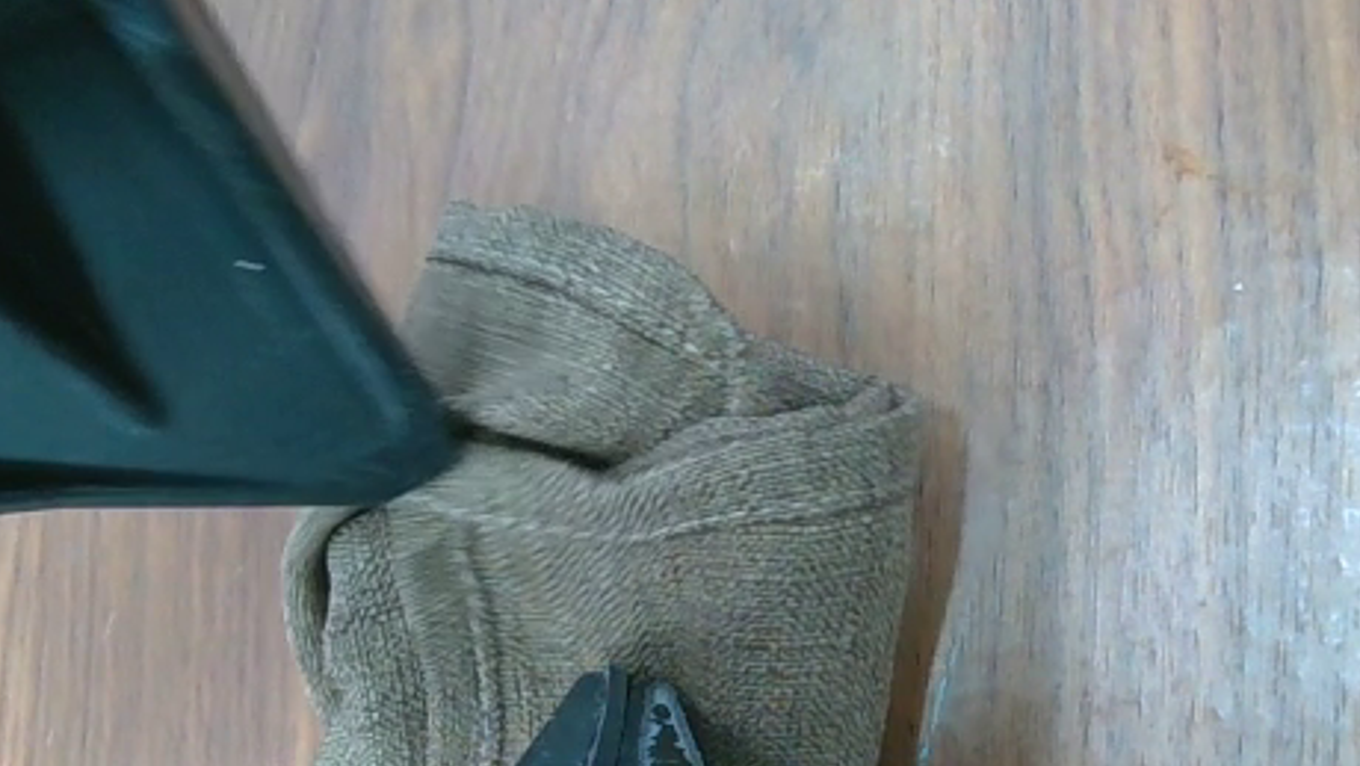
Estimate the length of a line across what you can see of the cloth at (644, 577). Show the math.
Actual size ≈ 8.2 cm
Endpoints: (288, 556), (902, 593)
Apparent size = √((902 - 288)² + (593 - 556)²) = 615 px
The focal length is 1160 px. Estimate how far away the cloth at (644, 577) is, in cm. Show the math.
Distance from the camera = focal length · actual size / apparent size = 1160 · 8.2 / 615 = 15.5 cm
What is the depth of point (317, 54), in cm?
19.2
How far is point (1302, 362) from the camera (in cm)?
13.9
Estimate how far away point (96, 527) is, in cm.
20.1
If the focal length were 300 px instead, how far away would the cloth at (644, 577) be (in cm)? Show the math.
Distance from the camera = focal length · actual size / apparent size = 300 · 8.2 / 615 = 4.0 cm
